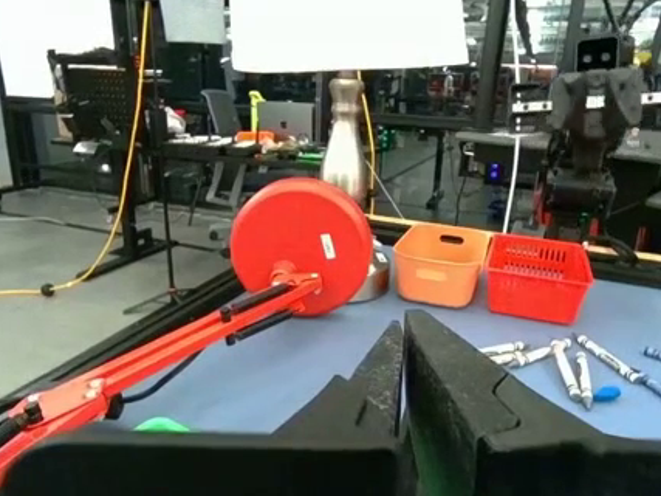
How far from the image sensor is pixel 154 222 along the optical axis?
3.28 metres

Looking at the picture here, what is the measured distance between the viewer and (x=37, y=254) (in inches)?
117.24

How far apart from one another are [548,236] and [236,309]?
1.601ft

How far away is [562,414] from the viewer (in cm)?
6.2

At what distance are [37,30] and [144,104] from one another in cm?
172.9

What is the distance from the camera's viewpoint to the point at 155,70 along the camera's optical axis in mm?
2127

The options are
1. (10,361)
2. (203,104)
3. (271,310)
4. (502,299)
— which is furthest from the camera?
(203,104)

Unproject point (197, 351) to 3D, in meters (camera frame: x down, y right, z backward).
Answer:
(0.079, -0.102, -0.386)

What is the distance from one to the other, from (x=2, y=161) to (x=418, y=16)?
430.6 centimetres

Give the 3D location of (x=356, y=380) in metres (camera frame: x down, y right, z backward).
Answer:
(0.019, 0.004, -0.073)

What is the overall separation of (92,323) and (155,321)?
6.454 feet

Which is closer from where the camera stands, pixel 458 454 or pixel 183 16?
pixel 458 454

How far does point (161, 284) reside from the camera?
261.6 centimetres

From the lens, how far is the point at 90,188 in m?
4.09

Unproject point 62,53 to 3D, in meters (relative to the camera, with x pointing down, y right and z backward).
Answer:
(-0.851, -1.172, -2.219)

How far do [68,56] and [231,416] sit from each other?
2.30 meters

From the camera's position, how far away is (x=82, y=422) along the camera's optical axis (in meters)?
0.31

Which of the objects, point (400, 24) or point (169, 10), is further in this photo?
point (169, 10)

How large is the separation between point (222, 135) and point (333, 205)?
218.4cm

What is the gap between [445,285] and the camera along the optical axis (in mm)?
565

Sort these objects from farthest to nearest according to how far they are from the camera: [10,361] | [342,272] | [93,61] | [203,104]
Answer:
[203,104] → [93,61] → [10,361] → [342,272]

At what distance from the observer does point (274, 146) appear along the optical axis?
2142mm

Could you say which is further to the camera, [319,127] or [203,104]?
[203,104]
